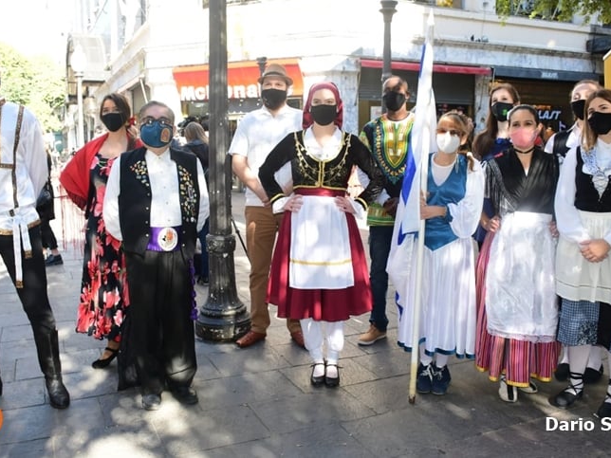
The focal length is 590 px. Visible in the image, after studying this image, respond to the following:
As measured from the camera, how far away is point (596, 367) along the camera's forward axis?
4.29 meters

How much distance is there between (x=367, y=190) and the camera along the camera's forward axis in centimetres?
421

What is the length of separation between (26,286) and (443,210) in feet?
8.81

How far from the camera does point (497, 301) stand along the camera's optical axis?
3.82 meters

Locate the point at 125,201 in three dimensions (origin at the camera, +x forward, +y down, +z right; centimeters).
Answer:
(365, -17, -111)

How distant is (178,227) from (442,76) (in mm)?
15784

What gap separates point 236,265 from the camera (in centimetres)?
837

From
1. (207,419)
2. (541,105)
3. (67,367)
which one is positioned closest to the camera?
(207,419)

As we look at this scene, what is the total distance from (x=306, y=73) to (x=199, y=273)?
33.0 ft

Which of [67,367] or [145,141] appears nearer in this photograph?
[145,141]

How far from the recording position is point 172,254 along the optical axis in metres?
3.75

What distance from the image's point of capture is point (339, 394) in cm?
403

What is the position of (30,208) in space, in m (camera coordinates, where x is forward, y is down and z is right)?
(3.68, -0.13, -1.71)

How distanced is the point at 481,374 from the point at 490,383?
6.7 inches

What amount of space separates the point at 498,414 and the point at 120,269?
274 centimetres

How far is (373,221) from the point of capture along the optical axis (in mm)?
4837

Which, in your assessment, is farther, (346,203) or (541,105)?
(541,105)

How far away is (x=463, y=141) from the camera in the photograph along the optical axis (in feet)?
12.5

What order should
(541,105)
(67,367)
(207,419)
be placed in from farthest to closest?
(541,105), (67,367), (207,419)

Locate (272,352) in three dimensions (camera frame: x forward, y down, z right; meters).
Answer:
(4.86, 1.01, -0.27)

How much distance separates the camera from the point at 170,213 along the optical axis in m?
3.68

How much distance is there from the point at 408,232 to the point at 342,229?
448mm
